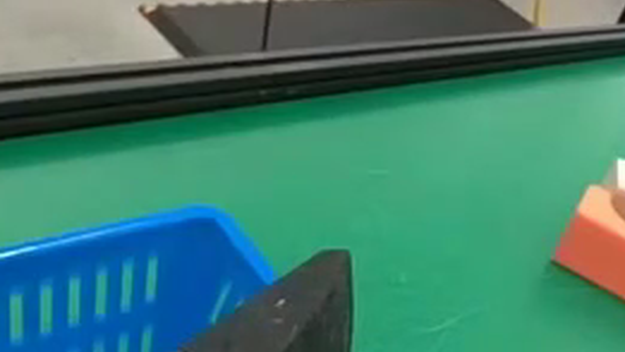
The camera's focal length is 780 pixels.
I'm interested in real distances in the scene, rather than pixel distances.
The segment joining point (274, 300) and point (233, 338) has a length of 1.1 centimetres.
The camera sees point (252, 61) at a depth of 39.2 centimetres.
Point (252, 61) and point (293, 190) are 8.3 centimetres apart.
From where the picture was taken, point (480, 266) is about 32.8 centimetres away.
